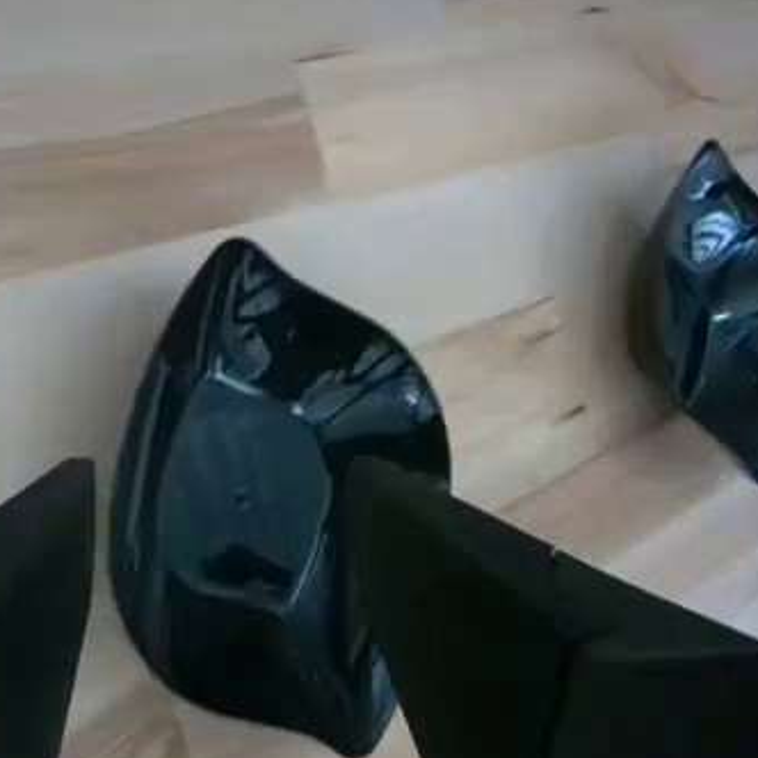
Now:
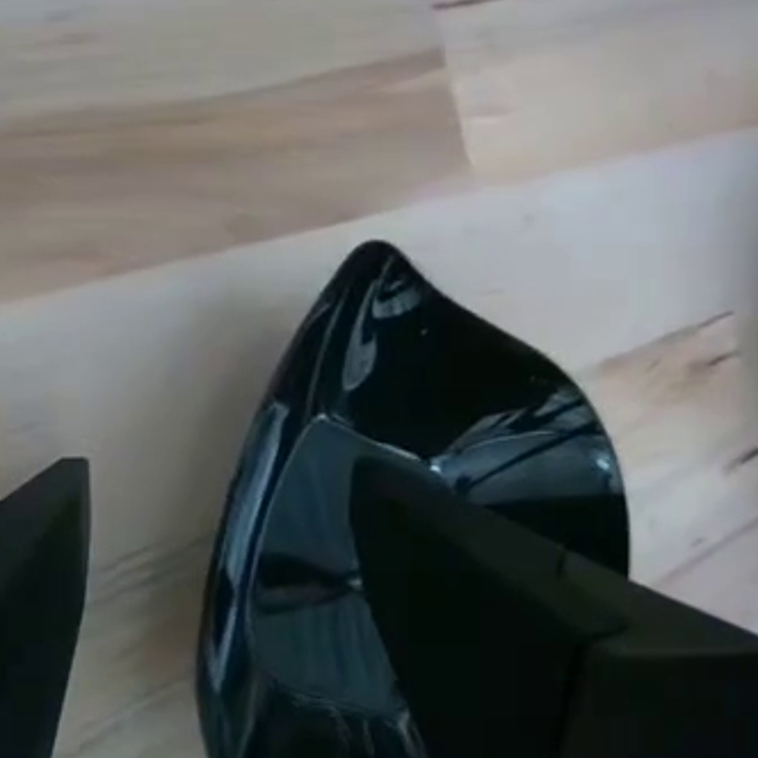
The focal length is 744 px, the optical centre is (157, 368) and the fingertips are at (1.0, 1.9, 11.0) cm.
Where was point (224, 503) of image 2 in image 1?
[124, 431]
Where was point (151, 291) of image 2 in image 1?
[75, 279]
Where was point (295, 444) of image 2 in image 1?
[191, 395]
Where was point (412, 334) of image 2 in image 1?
[270, 310]
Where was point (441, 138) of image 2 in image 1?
[303, 161]
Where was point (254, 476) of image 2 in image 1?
[144, 409]
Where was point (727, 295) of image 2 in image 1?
[546, 283]
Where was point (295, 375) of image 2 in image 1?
[178, 341]
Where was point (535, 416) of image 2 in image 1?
[358, 369]
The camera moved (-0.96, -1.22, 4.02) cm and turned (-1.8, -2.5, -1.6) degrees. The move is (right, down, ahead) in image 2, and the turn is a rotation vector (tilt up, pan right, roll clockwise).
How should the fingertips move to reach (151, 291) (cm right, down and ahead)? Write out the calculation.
Same point in image 1: (75, 279)
Lens distortion: small
Corrected for the turn = (75, 279) rotated by (1.8, 2.5, 1.6) degrees = (110, 254)
Parallax in x = 110 − 151 = -41 px
Pixels from centre = 110 − 157 = -47 px
Depth = (focal length × move right − pixels from centre × move ahead) / parallax = (744 × (-0.96) − (-47) × 4.02) / (-41) = (-714.24 − (-188.94)) / (-41) = -525.3 / (-41) = 12.8 cm
Right of the camera = (x − centre x) × depth / focal length = (151 − 157) × 12.8 / 744 = -0.1 cm
Down from the camera = (y − centre y) × depth / focal length = (291 − 368) × 12.8 / 744 = -1.3 cm
From the fingertips = (right, down, depth) − fingertips = (-0.1, -1.3, 12.8) − (1.0, 1.9, 11.0) = (-1.1, -3.2, 1.8) cm
If I closed now, would that point be between the fingertips? no
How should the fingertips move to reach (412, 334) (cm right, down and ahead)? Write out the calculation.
Same point in image 1: (270, 310)
Lens distortion: small
Corrected for the turn = (270, 310) rotated by (1.8, 2.5, 1.6) degrees = (306, 290)
Parallax in x = 306 − 412 = -106 px
Pixels from centre = 306 − 157 = 149 px
Depth = (focal length × move right − pixels from centre × move ahead) / parallax = (744 × (-0.96) − 149 × 4.02) / (-106) = (-714.24 − 598.98) / (-106) = -1313.22 / (-106) = 12.4 cm
Right of the camera = (x − centre x) × depth / focal length = (412 − 157) × 12.4 / 744 = 4.2 cm
Down from the camera = (y − centre y) × depth / focal length = (334 − 368) × 12.4 / 744 = -0.6 cm
From the fingertips = (right, down, depth) − fingertips = (4.2, -0.6, 12.4) − (1.0, 1.9, 11.0) = (3.2, -2.5, 1.4) cm
If I closed now, would that point be between the fingertips? no
